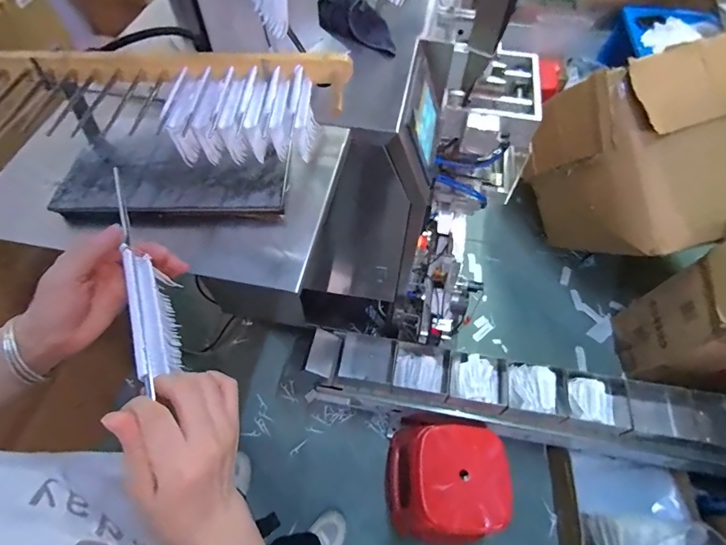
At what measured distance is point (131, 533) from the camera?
285mm

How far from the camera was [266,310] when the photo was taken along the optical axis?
1.44 meters

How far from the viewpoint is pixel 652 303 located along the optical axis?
4.221 feet

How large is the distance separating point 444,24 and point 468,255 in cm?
96.9

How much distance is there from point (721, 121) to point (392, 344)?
43.56 inches

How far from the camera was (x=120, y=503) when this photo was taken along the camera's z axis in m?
0.31

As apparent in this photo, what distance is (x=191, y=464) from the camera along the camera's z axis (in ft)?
0.85

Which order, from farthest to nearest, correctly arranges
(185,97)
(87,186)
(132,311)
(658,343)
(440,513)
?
(658,343) > (440,513) > (87,186) > (185,97) > (132,311)

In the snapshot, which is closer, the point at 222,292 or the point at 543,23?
the point at 222,292

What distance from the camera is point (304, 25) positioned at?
676mm

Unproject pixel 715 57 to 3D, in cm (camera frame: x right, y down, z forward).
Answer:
(92.5, -56.3, 102.8)

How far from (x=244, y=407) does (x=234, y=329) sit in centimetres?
27.8

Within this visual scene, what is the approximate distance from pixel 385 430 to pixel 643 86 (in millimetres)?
1259

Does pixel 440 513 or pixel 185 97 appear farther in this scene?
pixel 440 513

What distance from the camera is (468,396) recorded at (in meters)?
1.03

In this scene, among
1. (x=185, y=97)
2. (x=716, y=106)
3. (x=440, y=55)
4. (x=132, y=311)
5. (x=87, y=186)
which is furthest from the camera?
(x=716, y=106)

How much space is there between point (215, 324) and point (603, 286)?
1487mm

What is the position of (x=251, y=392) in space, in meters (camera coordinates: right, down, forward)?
(-0.381, 0.410, 1.336)

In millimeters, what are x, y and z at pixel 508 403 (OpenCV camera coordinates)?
(383, 345, 1034)

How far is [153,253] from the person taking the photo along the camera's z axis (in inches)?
13.88

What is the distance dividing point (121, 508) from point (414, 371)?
87.4 cm

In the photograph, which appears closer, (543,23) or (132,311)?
(132,311)

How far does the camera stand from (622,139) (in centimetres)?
112.8
